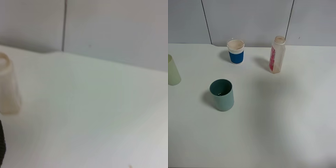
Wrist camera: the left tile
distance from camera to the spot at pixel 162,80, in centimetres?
That's 58.6 centimetres.
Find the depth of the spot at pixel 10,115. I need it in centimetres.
Maybe 46.2 centimetres.
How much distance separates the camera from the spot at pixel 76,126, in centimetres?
Looks like 46.6 centimetres.
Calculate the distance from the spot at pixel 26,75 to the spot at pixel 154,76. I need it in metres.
Roughly 0.347 metres.
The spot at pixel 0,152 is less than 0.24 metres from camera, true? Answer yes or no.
yes
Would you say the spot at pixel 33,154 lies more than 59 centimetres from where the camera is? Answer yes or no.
no
